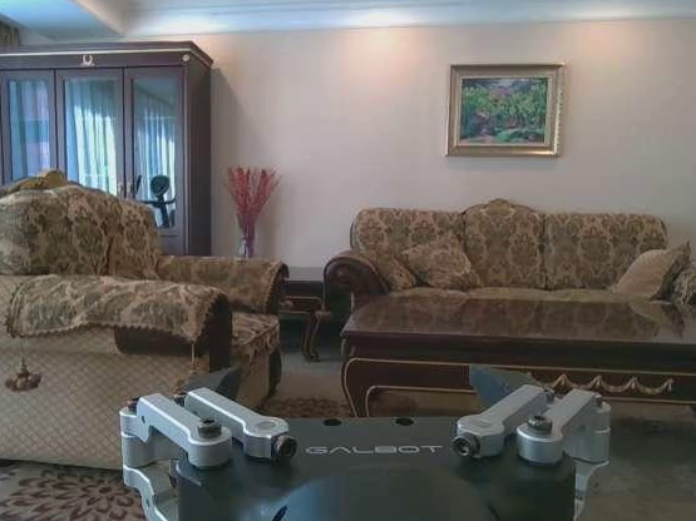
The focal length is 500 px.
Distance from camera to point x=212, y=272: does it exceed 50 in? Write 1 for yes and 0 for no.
1
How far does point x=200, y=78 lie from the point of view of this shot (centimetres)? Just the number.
332.7
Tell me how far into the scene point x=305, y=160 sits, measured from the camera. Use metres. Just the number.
3.521
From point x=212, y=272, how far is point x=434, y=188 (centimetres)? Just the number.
182.0
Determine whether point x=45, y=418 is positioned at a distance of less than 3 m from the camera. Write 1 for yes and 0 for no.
1
